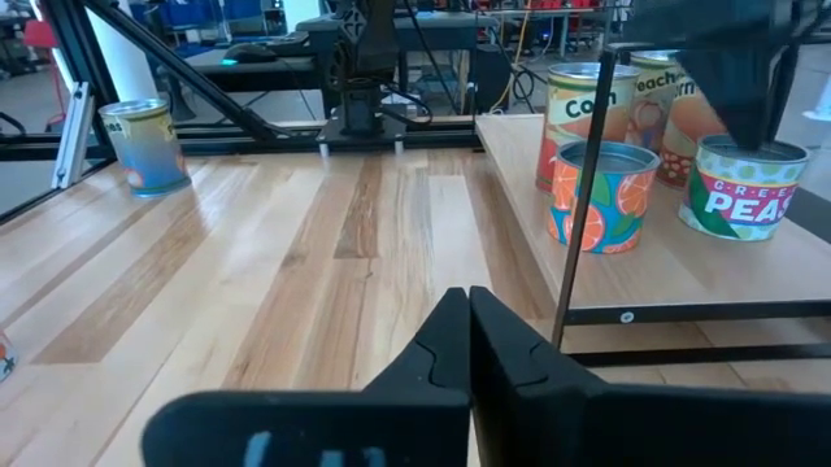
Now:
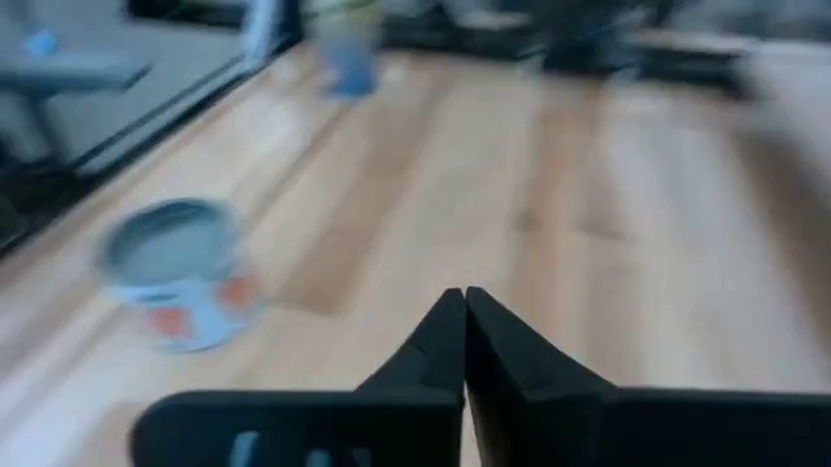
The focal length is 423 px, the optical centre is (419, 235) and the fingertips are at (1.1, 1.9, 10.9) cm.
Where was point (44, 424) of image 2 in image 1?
out of view
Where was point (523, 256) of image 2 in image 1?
[285, 284]
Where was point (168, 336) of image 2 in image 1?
out of view
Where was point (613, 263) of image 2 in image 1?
[355, 276]
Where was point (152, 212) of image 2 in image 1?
out of view
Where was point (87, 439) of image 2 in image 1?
out of view
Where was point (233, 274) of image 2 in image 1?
out of view
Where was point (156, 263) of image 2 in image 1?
out of view
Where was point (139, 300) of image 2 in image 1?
out of view
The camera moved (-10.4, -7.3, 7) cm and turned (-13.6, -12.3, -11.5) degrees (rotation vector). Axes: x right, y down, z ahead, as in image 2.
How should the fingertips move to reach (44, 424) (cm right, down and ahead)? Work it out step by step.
In image 1: out of view, so can't triangulate
Depth by eye ≈ 20.6 cm
Right of the camera ≈ -18.5 cm
Down from the camera ≈ 9.3 cm
From the fingertips = (right, down, depth) - fingertips = (-18.5, 9.3, 20.6) - (1.1, 1.9, 10.9) = (-19.6, 7.4, 9.7) cm
Would closing now pinch that exact spot? no
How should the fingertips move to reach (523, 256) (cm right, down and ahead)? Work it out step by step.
In image 1: (285, 284)
Lens distortion: small
Corrected for the turn = (285, 284) rotated by (13.6, 12.3, 11.5) degrees = (382, 166)
Disparity in x = 382 - 523 = -141 px
Pixels from centre = 382 - 419 = -37 px
Depth = (focal length · move right - pixels from centre · move ahead) / disparity = (423 · (-10.4) - (-37) · 7) / (-141) = (-4399.2 - (-259)) / (-141) = -4140.2 / (-141) = 29.4 cm
Right of the camera = (x - centre x) · depth / focal length = (523 - 419) · 29.4 / 423 = 7.2 cm
Down from the camera = (y - centre y) · depth / focal length = (256 - 235) · 29.4 / 423 = 1.5 cm
From the fingertips = (right, down, depth) - fingertips = (7.2, 1.5, 29.4) - (1.1, 1.9, 10.9) = (6.1, -0.4, 18.5) cm
Would closing now pinch that exact spot? no
